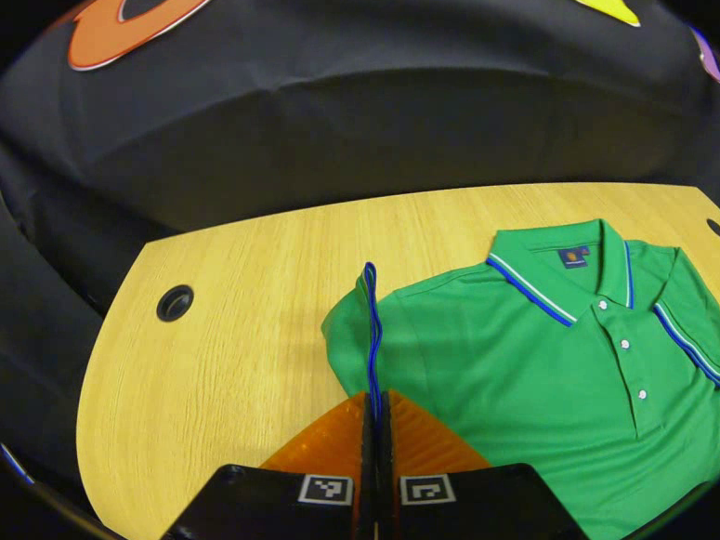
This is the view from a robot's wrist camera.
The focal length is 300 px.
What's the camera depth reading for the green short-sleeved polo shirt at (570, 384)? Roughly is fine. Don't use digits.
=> sixteen centimetres
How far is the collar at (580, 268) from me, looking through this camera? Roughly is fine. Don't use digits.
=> twenty-three centimetres
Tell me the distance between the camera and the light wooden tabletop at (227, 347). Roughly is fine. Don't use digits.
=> twenty-four centimetres
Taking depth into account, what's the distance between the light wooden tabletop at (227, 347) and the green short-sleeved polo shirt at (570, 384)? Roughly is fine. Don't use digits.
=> twenty-eight centimetres
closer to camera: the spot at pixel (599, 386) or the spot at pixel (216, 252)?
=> the spot at pixel (599, 386)
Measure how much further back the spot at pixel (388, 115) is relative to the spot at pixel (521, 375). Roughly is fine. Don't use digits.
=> ten centimetres
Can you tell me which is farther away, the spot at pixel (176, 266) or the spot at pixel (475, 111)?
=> the spot at pixel (176, 266)
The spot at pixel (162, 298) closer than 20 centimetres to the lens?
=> no
